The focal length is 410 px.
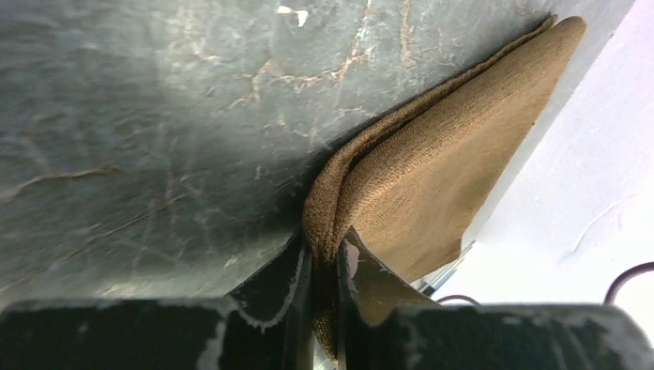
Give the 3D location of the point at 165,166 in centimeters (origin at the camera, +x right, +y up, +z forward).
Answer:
(-3.3, 0.4, 8.3)

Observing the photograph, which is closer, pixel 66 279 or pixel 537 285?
pixel 66 279

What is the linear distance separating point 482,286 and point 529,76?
25.68 inches

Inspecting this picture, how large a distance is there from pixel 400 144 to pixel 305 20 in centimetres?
7.2

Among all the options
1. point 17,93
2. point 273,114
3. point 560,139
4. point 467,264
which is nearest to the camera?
point 17,93

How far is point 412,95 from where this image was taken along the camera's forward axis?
15.5 cm

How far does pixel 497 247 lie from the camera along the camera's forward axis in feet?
2.422

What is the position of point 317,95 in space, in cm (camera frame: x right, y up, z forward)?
(-0.3, 2.4, 10.8)

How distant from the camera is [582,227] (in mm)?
653

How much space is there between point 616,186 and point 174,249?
70.8 centimetres

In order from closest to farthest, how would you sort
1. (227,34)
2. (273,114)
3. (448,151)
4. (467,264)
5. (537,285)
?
(227,34) < (273,114) < (448,151) < (537,285) < (467,264)

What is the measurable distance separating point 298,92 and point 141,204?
0.148 ft

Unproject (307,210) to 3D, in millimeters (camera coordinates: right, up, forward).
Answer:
(-6, -8, 129)

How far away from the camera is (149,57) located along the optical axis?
0.066 metres

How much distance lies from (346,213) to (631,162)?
2.142 ft

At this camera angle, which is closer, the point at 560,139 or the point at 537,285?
the point at 560,139

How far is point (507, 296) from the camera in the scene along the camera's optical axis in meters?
0.747

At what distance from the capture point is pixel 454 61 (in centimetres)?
16.8

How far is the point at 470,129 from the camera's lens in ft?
0.571

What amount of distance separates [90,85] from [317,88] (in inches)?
2.26

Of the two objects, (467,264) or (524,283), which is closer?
(524,283)

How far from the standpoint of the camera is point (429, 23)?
0.132 meters

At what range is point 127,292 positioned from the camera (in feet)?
0.316
